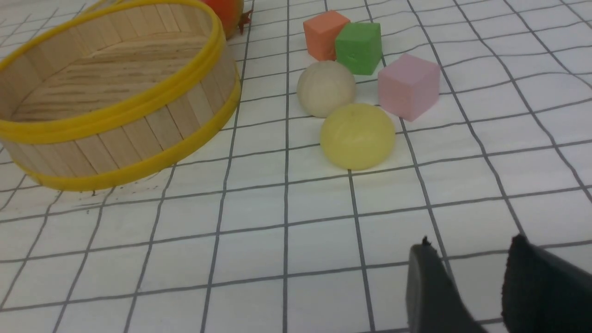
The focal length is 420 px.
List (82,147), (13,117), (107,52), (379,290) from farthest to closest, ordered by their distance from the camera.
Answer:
1. (107,52)
2. (13,117)
3. (82,147)
4. (379,290)

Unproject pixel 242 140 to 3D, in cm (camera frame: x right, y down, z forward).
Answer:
(-5.4, -2.9, 36.3)

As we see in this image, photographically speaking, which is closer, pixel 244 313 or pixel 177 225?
pixel 244 313

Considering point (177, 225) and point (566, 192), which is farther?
point (177, 225)

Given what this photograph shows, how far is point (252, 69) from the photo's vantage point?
445 millimetres

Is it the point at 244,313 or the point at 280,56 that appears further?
the point at 280,56

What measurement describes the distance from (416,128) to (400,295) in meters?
0.144

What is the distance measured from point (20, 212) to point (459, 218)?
369mm

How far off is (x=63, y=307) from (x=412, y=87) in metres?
0.288

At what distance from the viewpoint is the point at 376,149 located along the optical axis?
298 mm

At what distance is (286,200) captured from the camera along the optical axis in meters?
0.306

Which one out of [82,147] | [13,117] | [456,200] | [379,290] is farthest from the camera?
[13,117]

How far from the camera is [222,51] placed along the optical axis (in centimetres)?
36.4

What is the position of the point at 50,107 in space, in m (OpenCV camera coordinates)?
(-0.245, -0.065, 0.406)

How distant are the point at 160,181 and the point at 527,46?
0.345m

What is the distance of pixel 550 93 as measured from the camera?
1.080 feet

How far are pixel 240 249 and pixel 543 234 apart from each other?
0.613ft

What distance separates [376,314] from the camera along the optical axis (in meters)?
0.232

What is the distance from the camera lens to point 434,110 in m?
0.341

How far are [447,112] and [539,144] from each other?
0.071 metres

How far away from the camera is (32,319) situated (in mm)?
282

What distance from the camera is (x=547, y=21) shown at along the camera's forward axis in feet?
1.322

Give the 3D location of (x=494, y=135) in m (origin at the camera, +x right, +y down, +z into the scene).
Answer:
(0.139, -0.029, 0.309)
